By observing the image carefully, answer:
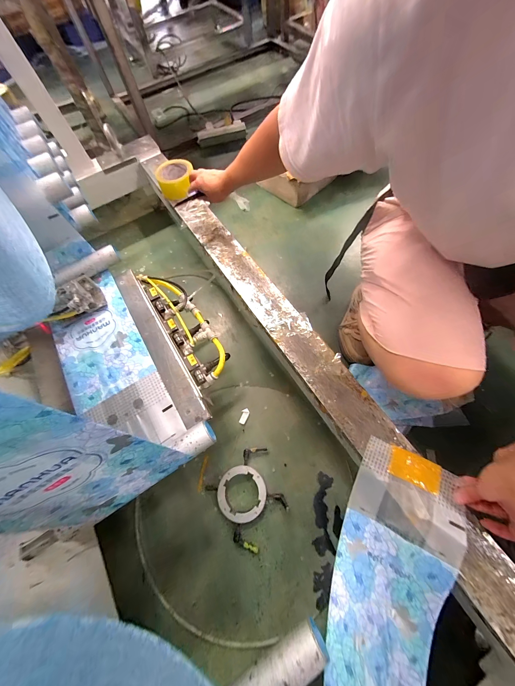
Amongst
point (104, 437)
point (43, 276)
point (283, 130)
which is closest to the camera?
point (104, 437)

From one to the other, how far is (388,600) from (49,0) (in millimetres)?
3084

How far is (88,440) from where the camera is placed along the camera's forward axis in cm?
20.4

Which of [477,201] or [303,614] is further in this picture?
[303,614]

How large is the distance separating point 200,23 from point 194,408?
2.60 metres

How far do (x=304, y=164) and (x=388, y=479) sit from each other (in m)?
0.47

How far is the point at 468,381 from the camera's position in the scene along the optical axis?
0.963 feet

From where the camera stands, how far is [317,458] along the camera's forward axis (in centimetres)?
57.1

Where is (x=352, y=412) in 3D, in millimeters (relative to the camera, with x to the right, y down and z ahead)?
(169, 124, 428)

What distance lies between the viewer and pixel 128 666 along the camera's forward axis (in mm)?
127

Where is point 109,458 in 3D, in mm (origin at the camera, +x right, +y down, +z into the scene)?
(-147, 116, 240)

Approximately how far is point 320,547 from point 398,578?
193 mm

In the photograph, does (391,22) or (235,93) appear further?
(235,93)

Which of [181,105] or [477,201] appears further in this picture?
[181,105]

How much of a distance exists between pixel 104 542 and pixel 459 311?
2.739 ft

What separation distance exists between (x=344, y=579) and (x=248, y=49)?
2514mm

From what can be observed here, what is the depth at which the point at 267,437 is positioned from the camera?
1.946ft

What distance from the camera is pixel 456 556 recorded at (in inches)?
13.24

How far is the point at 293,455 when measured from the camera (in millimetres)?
573

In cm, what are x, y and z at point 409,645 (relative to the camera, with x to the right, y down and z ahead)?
(20.8, 41.7, 33.0)

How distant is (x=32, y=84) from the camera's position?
1.973 ft

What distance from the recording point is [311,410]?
611 mm

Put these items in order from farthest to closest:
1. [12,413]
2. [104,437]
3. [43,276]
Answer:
1. [43,276]
2. [104,437]
3. [12,413]
